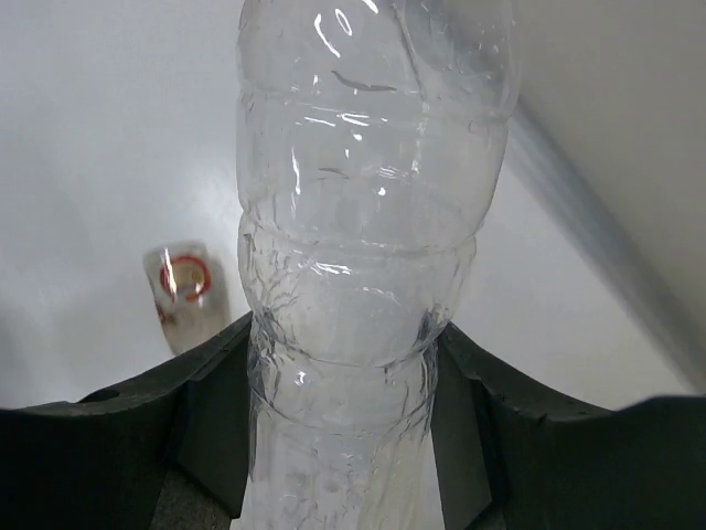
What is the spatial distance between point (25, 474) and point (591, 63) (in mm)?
462

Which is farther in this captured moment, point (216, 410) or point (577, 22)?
point (577, 22)

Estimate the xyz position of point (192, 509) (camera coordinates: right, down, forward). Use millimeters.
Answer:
(-33, 48, 83)

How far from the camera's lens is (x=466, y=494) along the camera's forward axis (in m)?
0.084

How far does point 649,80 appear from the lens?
1.136 ft

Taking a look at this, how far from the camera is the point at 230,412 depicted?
0.349ft

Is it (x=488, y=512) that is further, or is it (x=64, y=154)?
(x=64, y=154)

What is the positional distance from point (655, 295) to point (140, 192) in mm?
548

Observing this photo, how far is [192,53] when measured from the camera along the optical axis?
0.482m

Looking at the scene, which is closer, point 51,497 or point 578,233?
point 51,497

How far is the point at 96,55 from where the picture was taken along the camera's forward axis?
0.477 metres

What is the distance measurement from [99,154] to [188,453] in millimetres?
471

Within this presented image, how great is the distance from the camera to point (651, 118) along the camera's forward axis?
36.4 cm

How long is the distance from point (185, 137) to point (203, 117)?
0.029 m

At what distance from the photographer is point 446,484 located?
0.344ft

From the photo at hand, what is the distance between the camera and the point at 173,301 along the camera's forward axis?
368 millimetres

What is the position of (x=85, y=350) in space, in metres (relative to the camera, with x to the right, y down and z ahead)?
(-0.266, 0.085, 0.411)

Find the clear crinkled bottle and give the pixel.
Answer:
(375, 221)
